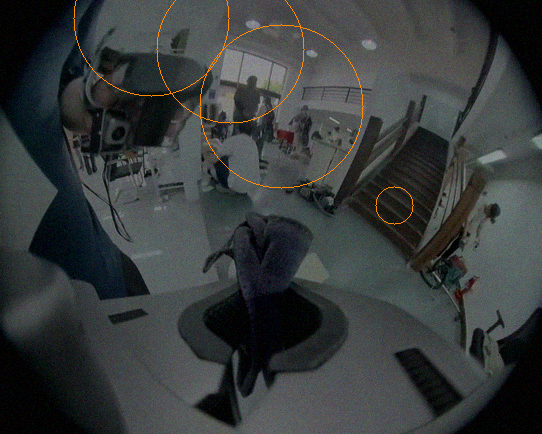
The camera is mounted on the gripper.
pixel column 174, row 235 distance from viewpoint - 4 feet
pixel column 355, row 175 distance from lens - 5 feet
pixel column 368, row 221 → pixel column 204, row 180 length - 8 feet
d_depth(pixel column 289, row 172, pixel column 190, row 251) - 5 feet
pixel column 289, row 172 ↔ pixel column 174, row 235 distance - 7 feet
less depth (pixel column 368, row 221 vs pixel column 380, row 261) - Pixel column 380, row 261
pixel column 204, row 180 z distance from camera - 5 feet
